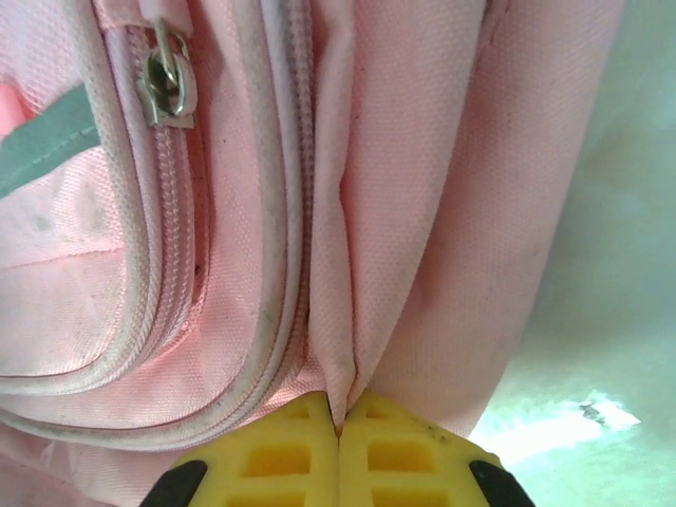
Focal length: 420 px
What's the camera's distance to the spot at (146, 198)?
(1) 82 millimetres
(2) 150 millimetres
(3) 24 millimetres
(4) 45 millimetres
1
Please tell me the depth of the spot at (343, 80) as seen from the camera.
(1) 40 millimetres
(2) 72 millimetres
2
Could you estimate how far the spot at (522, 152) is from the camera?
(1) 37 millimetres
(2) 18 millimetres
(3) 76 millimetres
3
Depth reading at the spot at (639, 435)?
(1) 91 millimetres
(2) 137 millimetres
1
How far back from the lens is the spot at (641, 189)?
(1) 44 millimetres
(2) 146 millimetres
(3) 24 millimetres
(4) 80 millimetres
4
Compute the depth of the spot at (271, 183) in camera coordinates.
(1) 45 millimetres
(2) 134 millimetres
(3) 26 millimetres
(4) 78 millimetres
4
